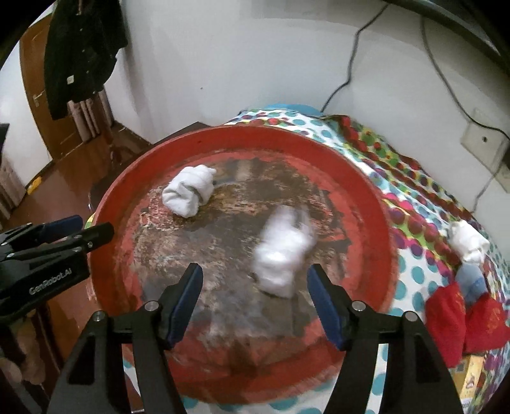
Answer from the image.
Operator: How wide is the rolled white sock, so I know how far to open the claw? Use a full sentence.
Robot: To grasp the rolled white sock, the gripper must open about 45 mm.
Operator: Report the depth value at the big worn red round tray. Use a full sentence.
Robot: Measured from the camera, the big worn red round tray is 183 mm away.
Operator: depth from camera for the rolled white sock
Use a full sentence.
Robot: The image puts the rolled white sock at a depth of 199 mm.
